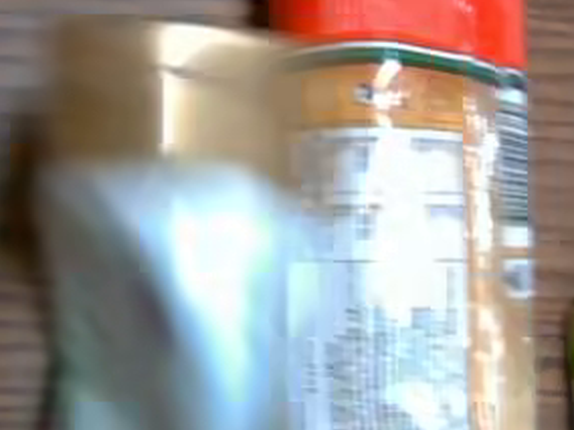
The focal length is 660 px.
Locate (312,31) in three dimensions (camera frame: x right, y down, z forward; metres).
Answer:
(0.006, -0.045, 0.166)

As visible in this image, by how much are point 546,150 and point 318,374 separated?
0.13 metres

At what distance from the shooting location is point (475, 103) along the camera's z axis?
0.17 meters

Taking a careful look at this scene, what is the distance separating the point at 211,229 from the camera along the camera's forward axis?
137 mm

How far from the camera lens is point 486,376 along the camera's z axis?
166 millimetres

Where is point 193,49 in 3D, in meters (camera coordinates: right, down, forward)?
(-0.020, -0.034, 0.139)

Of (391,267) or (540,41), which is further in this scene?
(540,41)

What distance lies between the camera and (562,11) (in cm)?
24.5

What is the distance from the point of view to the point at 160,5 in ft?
0.61

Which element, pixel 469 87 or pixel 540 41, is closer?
pixel 469 87

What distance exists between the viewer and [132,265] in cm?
13.8

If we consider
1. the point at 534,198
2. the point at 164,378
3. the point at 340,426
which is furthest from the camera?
the point at 534,198

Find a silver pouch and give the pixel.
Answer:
[158,330]

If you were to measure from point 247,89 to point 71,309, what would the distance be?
70 millimetres

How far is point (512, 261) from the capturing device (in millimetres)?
179

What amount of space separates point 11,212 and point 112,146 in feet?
0.14

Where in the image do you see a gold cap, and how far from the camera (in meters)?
(130, 87), 0.137 meters

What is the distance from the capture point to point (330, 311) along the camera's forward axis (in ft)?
0.53

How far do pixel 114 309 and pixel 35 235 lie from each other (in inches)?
1.62
